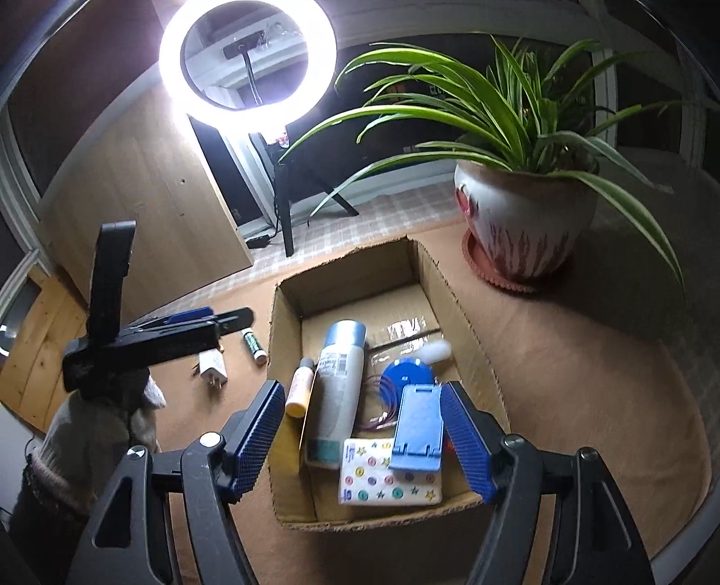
Report the depth value at the tissue pack at pixel x=387, y=479.
1) 174 millimeters
2) 40 millimeters
3) 84 millimeters
=> 1
Could you work out the distance between the open cardboard box at pixel x=288, y=306 and the spray can at pixel x=338, y=383?
1) 127 millimeters
2) 181 millimeters
=> 1
depth from camera for the spot at pixel x=488, y=149
1) 162 millimeters
2) 499 millimeters
3) 235 millimeters
4) 343 millimeters
=> 3
Which has the larger distance to the camera, the open cardboard box at pixel x=288, y=306 or the blue disc at pixel x=405, y=374?
1) the blue disc
2) the open cardboard box
=> 2
Find the distance between the orange tube at pixel x=299, y=387 and the camera.
1) 166 millimeters
2) 243 millimeters
=> 2
What's the z-distance of the blue phone stand at pixel x=416, y=423 from the camera?
1) 198 millimeters
2) 300 millimeters
=> 1
Quick one: the spot at pixel x=131, y=317 nearer the lens than the potted spider plant at pixel x=522, y=225?
1) No
2) Yes
=> 1
